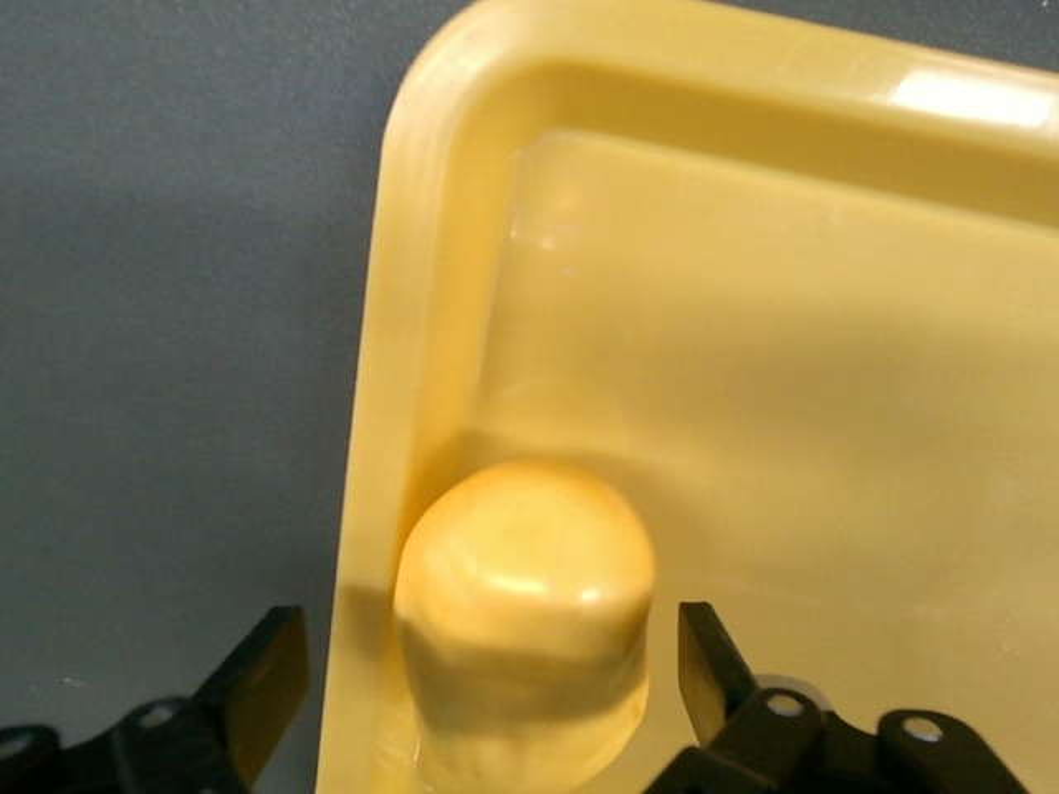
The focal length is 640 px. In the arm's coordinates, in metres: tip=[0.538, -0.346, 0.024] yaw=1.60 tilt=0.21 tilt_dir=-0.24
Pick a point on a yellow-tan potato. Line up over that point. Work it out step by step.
Yellow-tan potato: pixel (525, 636)
Spot straight below the gripper: (494, 646)
Gap right in the picture ≈ 0.010 m
Gap up in the picture ≈ 0.020 m
Picture right, in the arm's axes = (cos(yaw), sin(yaw)) = (cos(1.60), sin(1.60)) = (-0.029, 1.000)
Picture up, in the arm's axes = (-sin(yaw), cos(yaw)) = (-1.000, -0.029)
Move = gap right · picture right + gap up · picture up = 0.010 · (-0.029, 1.000) + 0.020 · (-1.000, -0.029) = (-0.020, 0.009) m
New position = tip + move = (0.538, -0.346) + (-0.020, 0.009) = (0.518, -0.337) m
Distance to move = √((-0.020)² + 0.009²) = 0.022 m
Lined up before moving (within 0.02 m)? 0.022 ≥ 0.02, so no
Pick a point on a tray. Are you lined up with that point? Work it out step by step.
Tray: pixel (391, 331)
Spot straight below the gripper: (494, 646)
Gap right in the picture ≈ -0.020 m
Gap up in the picture ≈ 0.082 m
Picture right, in the arm's axes = (cos(yaw), sin(yaw)) = (cos(1.60), sin(1.60)) = (-0.029, 1.000)
Picture up, in the arm's axes = (-sin(yaw), cos(yaw)) = (-1.000, -0.029)
Move = gap right · picture right + gap up · picture up = -0.020 · (-0.029, 1.000) + 0.082 · (-1.000, -0.029) = (-0.081, -0.022) m
New position = tip + move = (0.538, -0.346) + (-0.081, -0.022) = (0.457, -0.368) m
Distance to move = √((-0.081)² + (-0.022)²) = 0.084 m
Lined up (within 0.02 m)? 0.084 ≥ 0.02, so no
